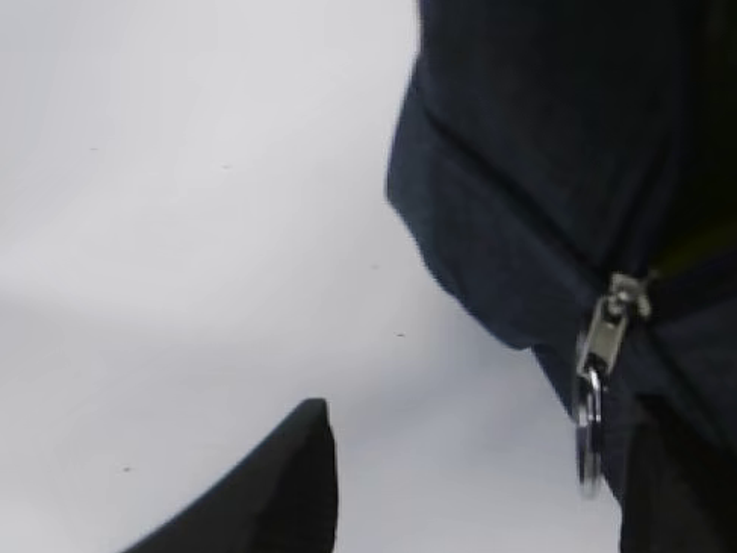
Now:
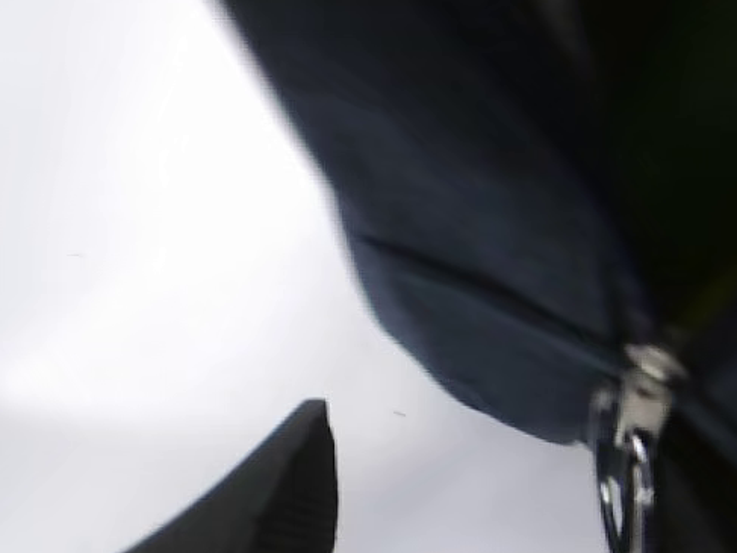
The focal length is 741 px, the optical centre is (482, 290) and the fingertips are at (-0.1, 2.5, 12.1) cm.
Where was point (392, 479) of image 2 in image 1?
[387, 397]
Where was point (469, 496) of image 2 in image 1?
[461, 419]
